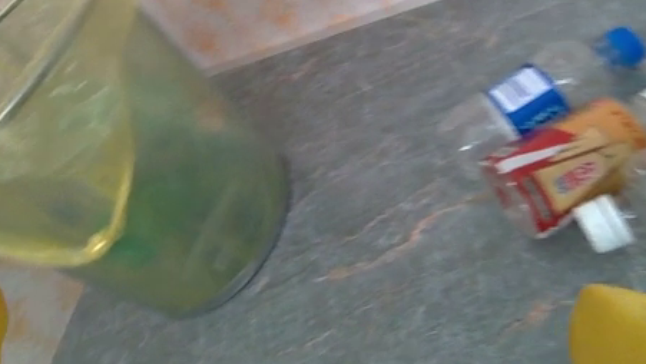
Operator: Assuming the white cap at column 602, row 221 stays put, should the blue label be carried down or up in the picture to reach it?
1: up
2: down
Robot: 2
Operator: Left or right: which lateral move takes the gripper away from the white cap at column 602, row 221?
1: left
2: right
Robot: 1
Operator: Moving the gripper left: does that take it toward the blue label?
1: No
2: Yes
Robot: 1
